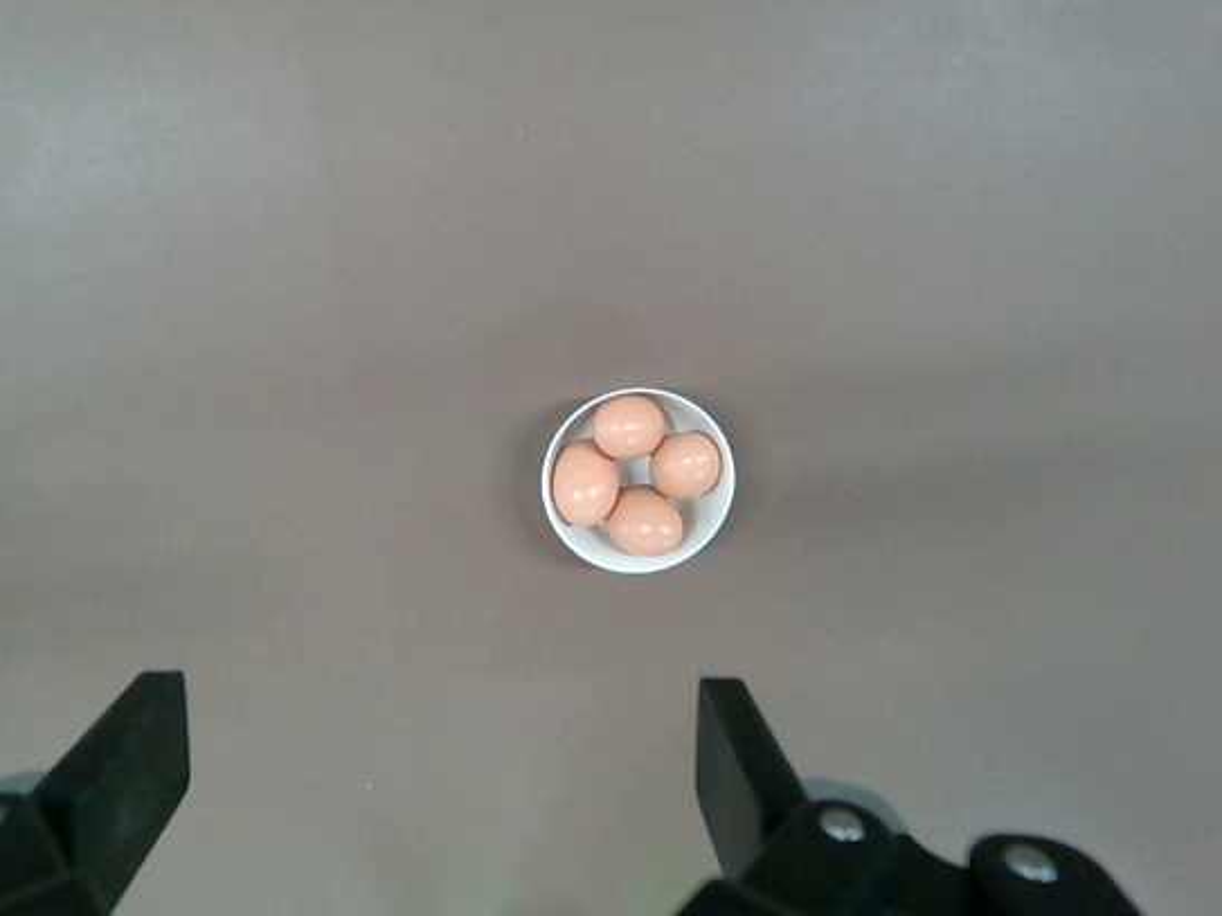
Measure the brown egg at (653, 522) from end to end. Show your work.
Real size ~ 4.4 cm
Edges: (608, 522), (680, 522)
Apparent size = 680 - 608 = 72 px
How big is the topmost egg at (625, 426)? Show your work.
Real size ~ 4.2 cm
Edges: (595, 426), (665, 426)
Apparent size = 665 - 595 = 70 px
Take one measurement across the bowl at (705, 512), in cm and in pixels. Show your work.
Real size ~ 12.1 cm
Edges: (541, 480), (734, 480)
Apparent size = 734 - 541 = 193 px
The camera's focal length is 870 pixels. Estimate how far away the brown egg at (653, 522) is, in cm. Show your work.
Distance = focal length * real size / apparent size = 870 * 4.4 / 72 = 53.2 cm
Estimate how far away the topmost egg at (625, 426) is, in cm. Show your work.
Distance = focal length * real size / apparent size = 870 * 4.2 / 70 = 52.2 cm
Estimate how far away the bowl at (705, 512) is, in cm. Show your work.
Distance = focal length * real size / apparent size = 870 * 12.1 / 193 = 54.5 cm
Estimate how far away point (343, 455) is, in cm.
58.4
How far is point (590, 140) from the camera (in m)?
0.548
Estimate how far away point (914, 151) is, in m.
0.548
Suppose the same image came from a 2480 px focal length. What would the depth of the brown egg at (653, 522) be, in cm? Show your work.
Distance = focal length * real size / apparent size = 2480 * 4.4 / 72 = 151.6 cm
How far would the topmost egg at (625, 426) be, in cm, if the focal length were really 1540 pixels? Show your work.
Distance = focal length * real size / apparent size = 1540 * 4.2 / 70 = 92.4 cm
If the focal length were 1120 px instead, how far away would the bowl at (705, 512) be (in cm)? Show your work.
Distance = focal length * real size / apparent size = 1120 * 12.1 / 193 = 70.2 cm
